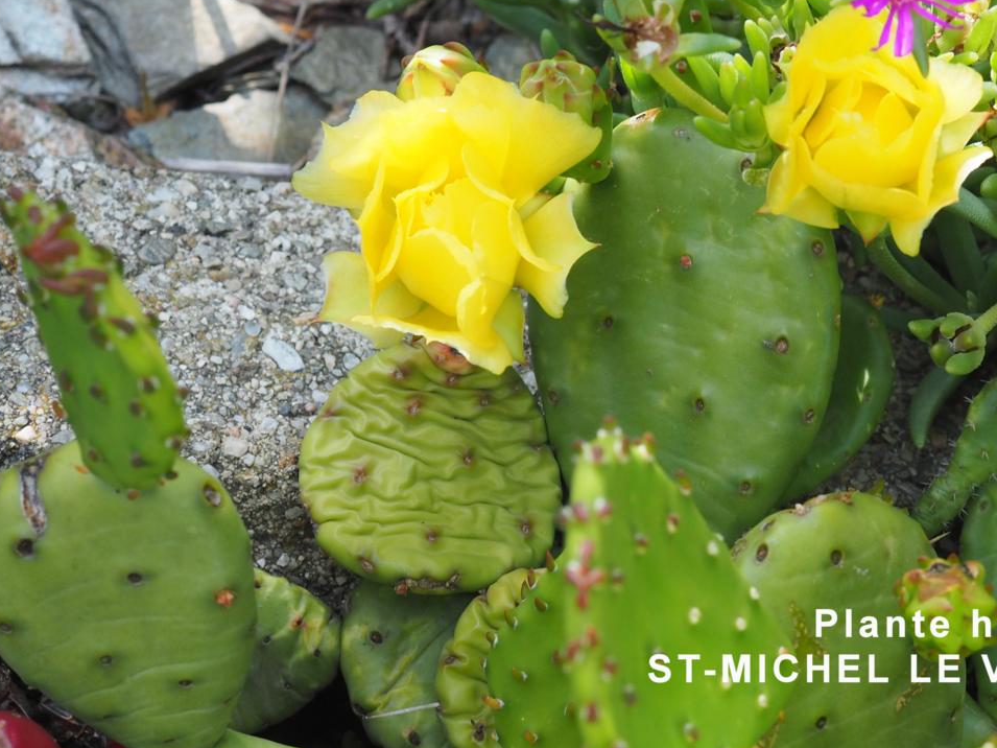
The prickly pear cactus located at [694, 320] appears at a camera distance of 58.7 centimetres.
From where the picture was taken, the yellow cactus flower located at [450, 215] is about 55.3 centimetres away.
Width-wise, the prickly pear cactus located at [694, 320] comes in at 7.8 centimetres.
